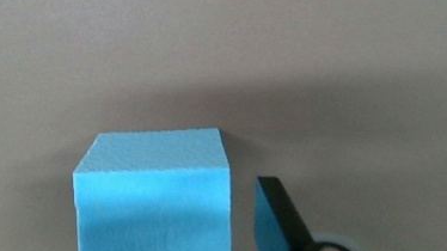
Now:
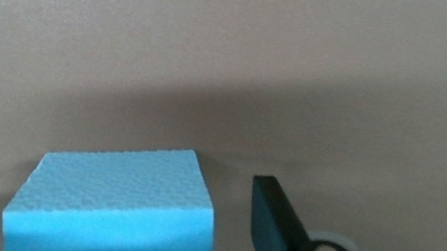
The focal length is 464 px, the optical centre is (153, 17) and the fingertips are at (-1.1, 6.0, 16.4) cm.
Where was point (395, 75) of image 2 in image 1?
[387, 64]
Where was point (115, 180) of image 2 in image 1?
[154, 151]
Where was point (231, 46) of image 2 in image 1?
[245, 41]
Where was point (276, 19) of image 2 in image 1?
[283, 17]
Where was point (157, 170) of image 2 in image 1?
[187, 143]
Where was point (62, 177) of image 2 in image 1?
[113, 150]
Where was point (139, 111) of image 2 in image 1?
[172, 99]
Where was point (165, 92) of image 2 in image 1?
[193, 83]
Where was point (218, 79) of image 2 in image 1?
[236, 70]
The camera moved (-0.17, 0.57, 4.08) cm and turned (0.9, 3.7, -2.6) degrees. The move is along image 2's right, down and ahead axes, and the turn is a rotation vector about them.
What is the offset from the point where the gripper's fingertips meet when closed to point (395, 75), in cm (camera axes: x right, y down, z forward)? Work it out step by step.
Same point in image 1: (387, 64)
Lens distortion: small
With the camera's turn undone = (387, 64) rotated by (-0.9, -3.7, 2.6) degrees = (349, 79)
Parallax in x = 349 − 395 = -46 px
Pixels from centre = 349 − 153 = 196 px
Depth = (focal length × move right − pixels from centre × move ahead) / parallax = (464 × (-0.17) − 196 × 4.08) / (-46) = (-78.88 − 799.68) / (-46) = -878.56 / (-46) = 19.1 cm
Right of the camera = (x − centre x) × depth / focal length = (395 − 153) × 19.1 / 464 = 10.0 cm
Down from the camera = (y − centre y) × depth / focal length = (75 − 17) × 19.1 / 464 = 2.4 cm
From the fingertips = (right, down, depth) − fingertips = (10.0, 2.4, 19.1) − (-1.1, 6.0, 16.4) = (11.1, -3.6, 2.7) cm
Between the fingers? no
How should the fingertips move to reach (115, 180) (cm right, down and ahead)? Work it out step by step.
Same point in image 1: (154, 151)
Lens distortion: small
With the camera's turn undone = (154, 151) rotated by (-0.9, -3.7, 2.6) degrees = (118, 158)
Parallax in y = 158 − 180 = -22 px
Pixels from centre = 158 − 17 = 141 px
Depth = (focal length × move down − pixels from centre × move ahead) / parallax = (464 × 0.57 − 141 × 4.08) / (-22) = (264.48 − 575.28) / (-22) = -310.8 / (-22) = 14.1 cm
Right of the camera = (x − centre x) × depth / focal length = (115 − 153) × 14.1 / 464 = -1.2 cm
Down from the camera = (y − centre y) × depth / focal length = (180 − 17) × 14.1 / 464 = 5.0 cm
From the fingertips = (right, down, depth) − fingertips = (-1.2, 5.0, 14.1) − (-1.1, 6.0, 16.4) = (-0.1, -1.0, -2.3) cm
Between the fingers? maybe
